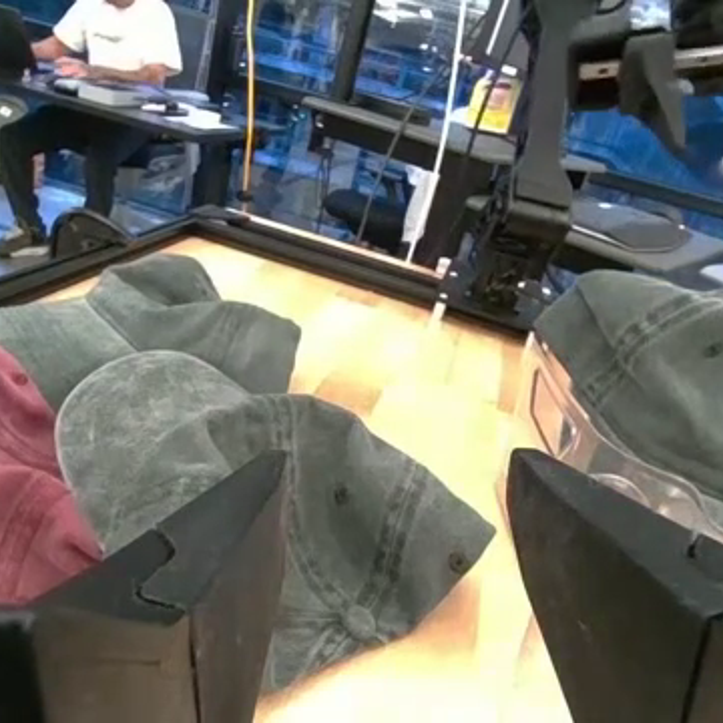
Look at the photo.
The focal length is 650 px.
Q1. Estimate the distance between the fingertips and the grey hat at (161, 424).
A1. 190 mm.

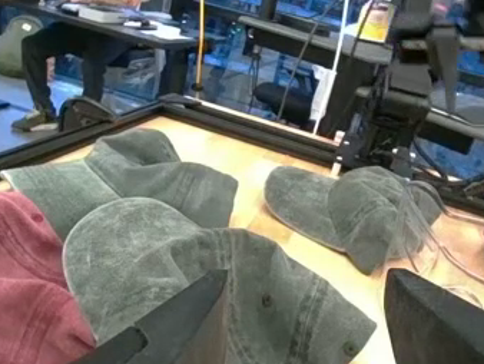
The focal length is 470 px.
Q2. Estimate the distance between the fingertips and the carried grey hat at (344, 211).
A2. 398 mm.

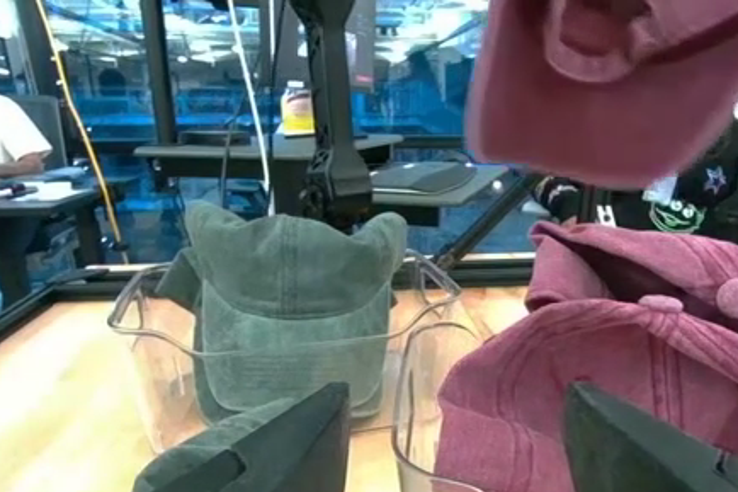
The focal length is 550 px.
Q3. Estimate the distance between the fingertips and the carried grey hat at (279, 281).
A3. 336 mm.

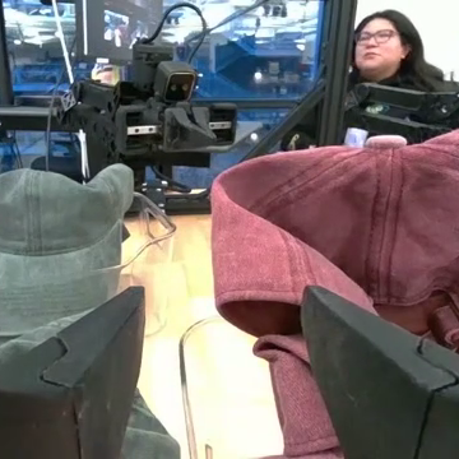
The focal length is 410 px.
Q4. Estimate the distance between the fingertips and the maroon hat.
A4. 170 mm.

